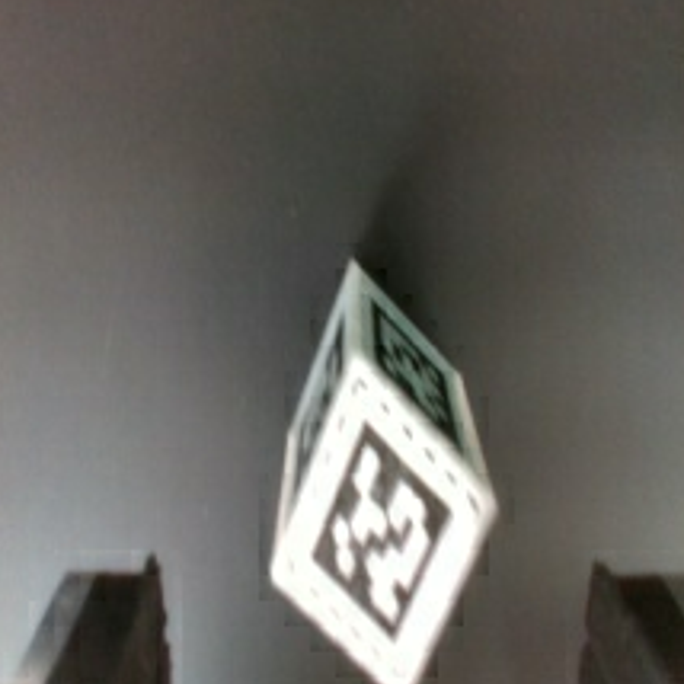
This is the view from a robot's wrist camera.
the spot at pixel [302, 391] depth (from camera) ... 5 inches
depth reading for the spot at pixel [455, 177] ... 4 inches
true distance the spot at pixel [455, 177] to the spot at pixel [81, 423] ... 4 inches
depth order the spot at pixel [139, 365] vs the spot at pixel [378, 433] - farther ... The spot at pixel [139, 365]
